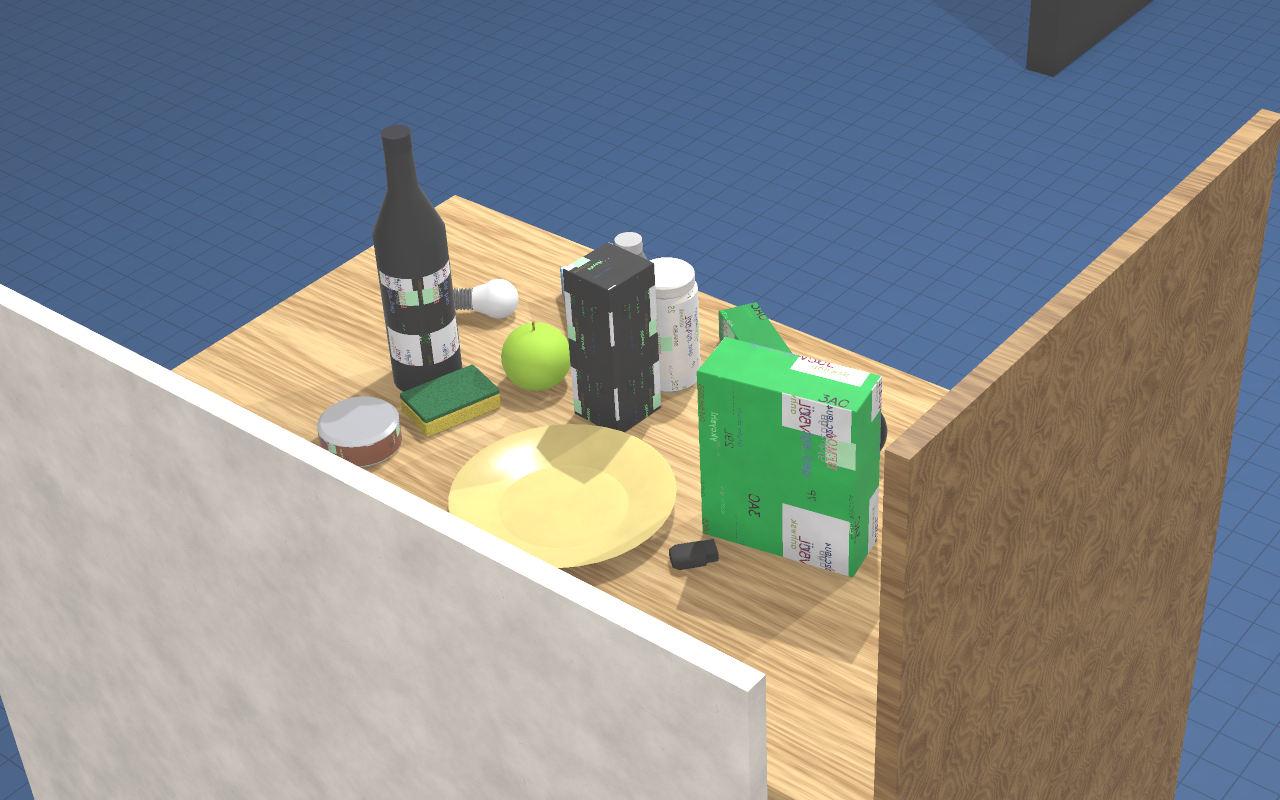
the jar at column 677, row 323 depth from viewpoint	209 centimeters
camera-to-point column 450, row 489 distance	200 centimeters
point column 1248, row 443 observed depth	303 centimeters
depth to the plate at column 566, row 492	201 centimeters
